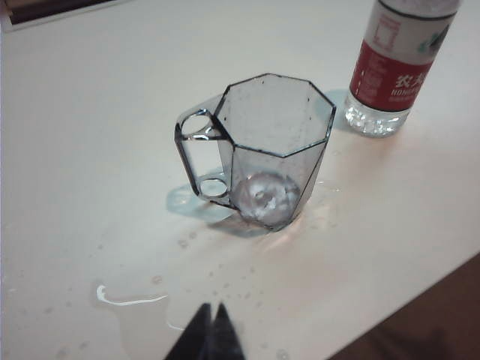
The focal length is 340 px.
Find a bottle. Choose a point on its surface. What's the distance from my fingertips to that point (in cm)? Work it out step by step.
Where the fingertips would meet: at (213, 317), depth ≈ 9.5 cm
Bottle: at (397, 67), depth ≈ 29.1 cm
Forward = object depth - fingertip depth = 29.1 - 9.5 = 19.6 cm
Right of the fingertips ≈ 13.8 cm
Down from the fingertips ≈ -13.4 cm
Distance = √(forward² + right² + down²) = √(19.6² + 13.8² + (-13.4)²) = 27.5 cm
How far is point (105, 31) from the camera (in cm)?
48.4
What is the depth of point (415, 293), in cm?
25.5
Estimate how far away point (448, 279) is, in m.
0.262
